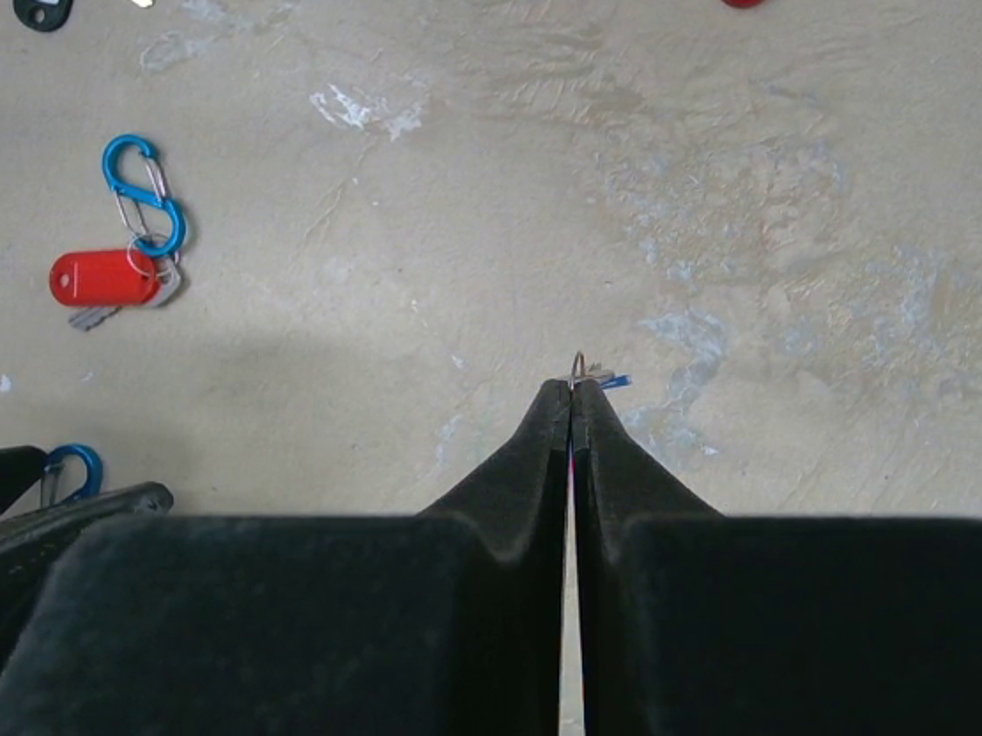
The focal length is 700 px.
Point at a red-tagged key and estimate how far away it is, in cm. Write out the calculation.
Position in the image: (107, 276)
Edge pixels: (104, 252), (104, 305)
Span in the image = 305 - 252 = 53 px
Physical span ~ 2.1 cm
Depth = focal length * physical span / span in the image = 700 * 2.1 / 53 = 27.7 cm
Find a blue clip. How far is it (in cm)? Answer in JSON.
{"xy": [153, 197], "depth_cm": 27.0}
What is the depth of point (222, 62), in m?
0.274
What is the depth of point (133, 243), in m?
0.274
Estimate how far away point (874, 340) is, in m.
0.250
